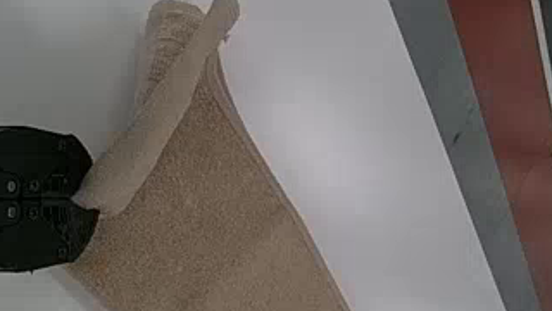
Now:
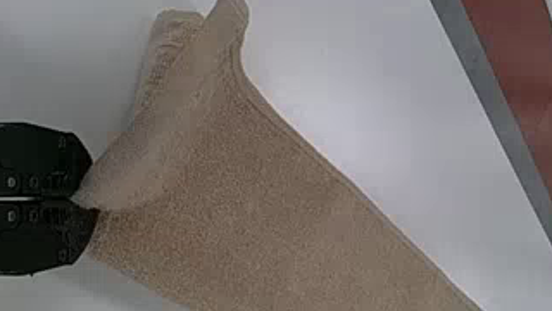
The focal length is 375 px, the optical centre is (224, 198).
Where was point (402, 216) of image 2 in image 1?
[354, 264]
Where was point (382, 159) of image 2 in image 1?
[339, 206]
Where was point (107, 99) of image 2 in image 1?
[56, 114]
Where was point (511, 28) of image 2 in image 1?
[507, 86]
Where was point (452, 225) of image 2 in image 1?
[405, 278]
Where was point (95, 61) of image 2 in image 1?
[48, 75]
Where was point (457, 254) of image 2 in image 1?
[407, 307]
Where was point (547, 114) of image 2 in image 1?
[532, 174]
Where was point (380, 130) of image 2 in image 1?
[341, 177]
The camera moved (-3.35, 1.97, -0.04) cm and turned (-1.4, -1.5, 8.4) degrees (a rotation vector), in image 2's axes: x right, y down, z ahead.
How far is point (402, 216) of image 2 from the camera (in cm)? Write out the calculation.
Match in image 1: (354, 264)
Lens distortion: small
Without the rotation = (354, 264) rotated by (1.4, 1.5, -8.4) degrees = (372, 235)
Shift in x = 372 - 402 = -30 px
Pixels from centre = 372 - 224 = 148 px
Depth = (focal length * move right - pixels from centre * move ahead) / shift = (375 * (-3.35) - 148 * (-0.04)) / (-30) = (-1256.25 - (-5.92)) / (-30) = -1250.33 / (-30) = 41.7 cm
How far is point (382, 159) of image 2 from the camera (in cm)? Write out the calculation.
Match in image 1: (339, 206)
Lens distortion: small
Without the rotation = (339, 206) rotated by (1.4, 1.5, -8.4) degrees = (349, 179)
Shift in x = 349 - 382 = -33 px
Pixels from centre = 349 - 224 = 125 px
Depth = (focal length * move right - pixels from centre * move ahead) / shift = (375 * (-3.35) - 125 * (-0.04)) / (-33) = (-1256.25 - (-5)) / (-33) = -1251.25 / (-33) = 37.9 cm
